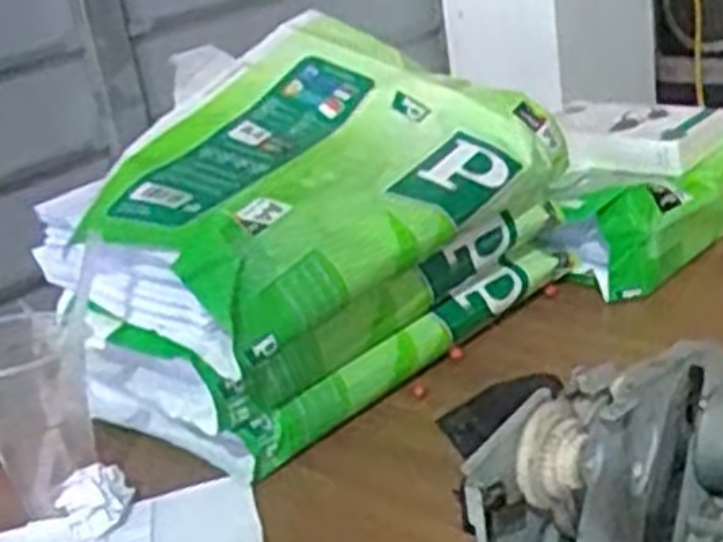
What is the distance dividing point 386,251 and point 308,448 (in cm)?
15.0

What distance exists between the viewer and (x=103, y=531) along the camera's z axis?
27.25 inches

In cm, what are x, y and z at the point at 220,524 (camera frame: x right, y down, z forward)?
(-8.7, 15.9, 68.1)

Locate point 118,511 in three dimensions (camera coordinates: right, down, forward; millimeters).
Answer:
(-154, 153, 699)

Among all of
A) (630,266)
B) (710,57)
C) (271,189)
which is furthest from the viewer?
(710,57)

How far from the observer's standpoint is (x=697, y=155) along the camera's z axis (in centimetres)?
99.4

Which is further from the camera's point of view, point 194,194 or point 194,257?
point 194,194

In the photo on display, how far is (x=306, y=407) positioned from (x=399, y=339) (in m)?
0.091

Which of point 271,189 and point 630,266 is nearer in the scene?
point 271,189

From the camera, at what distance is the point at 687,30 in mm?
2068

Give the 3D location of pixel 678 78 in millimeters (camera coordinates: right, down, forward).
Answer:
(616, -374, 2062)

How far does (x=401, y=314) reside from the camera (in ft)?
2.567

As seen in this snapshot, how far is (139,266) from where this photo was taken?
27.65 inches

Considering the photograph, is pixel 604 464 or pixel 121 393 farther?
pixel 121 393

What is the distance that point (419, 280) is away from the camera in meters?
0.782

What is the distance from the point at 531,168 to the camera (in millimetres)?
813

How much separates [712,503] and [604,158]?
0.593 meters

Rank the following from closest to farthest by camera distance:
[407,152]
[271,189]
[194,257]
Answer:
[194,257]
[271,189]
[407,152]

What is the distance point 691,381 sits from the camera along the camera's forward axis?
1.486 feet

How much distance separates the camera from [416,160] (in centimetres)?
79.0

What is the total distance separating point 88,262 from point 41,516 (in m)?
0.165

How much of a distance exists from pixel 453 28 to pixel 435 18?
48 millimetres

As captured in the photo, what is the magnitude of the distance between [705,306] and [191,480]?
0.419 meters
